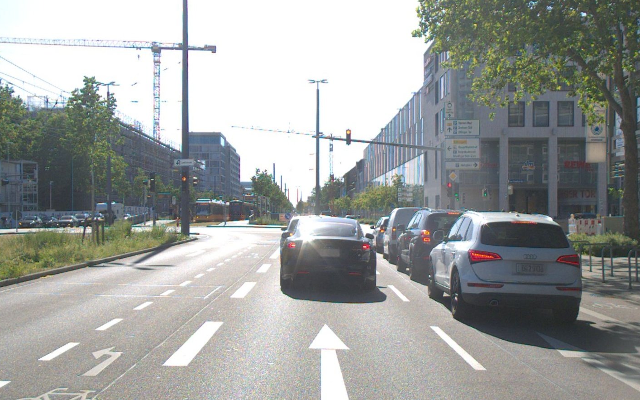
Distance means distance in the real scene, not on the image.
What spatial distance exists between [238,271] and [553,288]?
1003 centimetres

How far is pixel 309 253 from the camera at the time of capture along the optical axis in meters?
14.5

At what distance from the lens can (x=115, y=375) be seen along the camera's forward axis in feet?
22.2

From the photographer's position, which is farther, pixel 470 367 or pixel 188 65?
pixel 188 65

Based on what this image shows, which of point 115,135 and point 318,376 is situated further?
point 115,135

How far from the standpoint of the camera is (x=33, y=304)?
11534 mm

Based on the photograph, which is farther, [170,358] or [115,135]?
[115,135]

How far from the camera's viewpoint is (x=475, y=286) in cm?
1069

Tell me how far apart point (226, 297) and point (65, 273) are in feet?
19.2

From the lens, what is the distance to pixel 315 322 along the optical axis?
10.2 metres

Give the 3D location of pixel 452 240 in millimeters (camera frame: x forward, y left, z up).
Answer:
(13184, -2397, -700)

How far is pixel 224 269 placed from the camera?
19626 millimetres

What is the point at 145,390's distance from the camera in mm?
6195

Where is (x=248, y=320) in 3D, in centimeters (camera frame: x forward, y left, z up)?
(1045, 103, -164)

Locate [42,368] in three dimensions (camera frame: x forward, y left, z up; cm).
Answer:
(707, 268, -155)

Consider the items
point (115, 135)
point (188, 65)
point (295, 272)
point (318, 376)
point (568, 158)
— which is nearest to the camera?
point (318, 376)

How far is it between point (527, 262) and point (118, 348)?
5.88 meters

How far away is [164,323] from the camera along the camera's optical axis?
9954 mm

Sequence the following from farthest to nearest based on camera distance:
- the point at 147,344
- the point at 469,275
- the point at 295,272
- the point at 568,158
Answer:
the point at 568,158 > the point at 295,272 > the point at 469,275 > the point at 147,344

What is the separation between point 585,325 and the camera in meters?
10.9

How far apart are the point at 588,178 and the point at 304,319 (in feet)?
245

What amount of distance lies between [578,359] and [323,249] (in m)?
7.08

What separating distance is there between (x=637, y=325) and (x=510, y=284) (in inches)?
85.5
